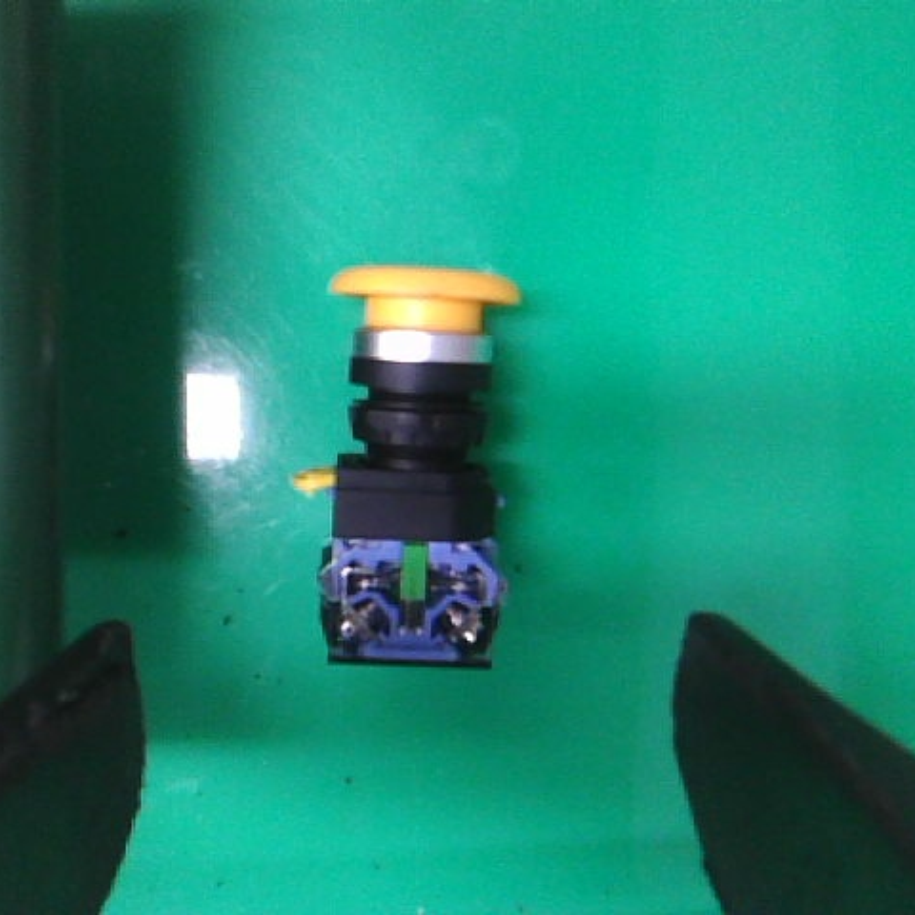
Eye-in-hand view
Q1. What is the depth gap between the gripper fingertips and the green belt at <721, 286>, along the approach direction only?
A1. 12.6 cm

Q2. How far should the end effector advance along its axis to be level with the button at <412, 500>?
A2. 7.2 cm

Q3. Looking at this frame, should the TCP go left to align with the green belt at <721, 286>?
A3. no

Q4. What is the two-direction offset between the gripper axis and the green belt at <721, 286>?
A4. 7.1 cm to the right, 2.5 cm up

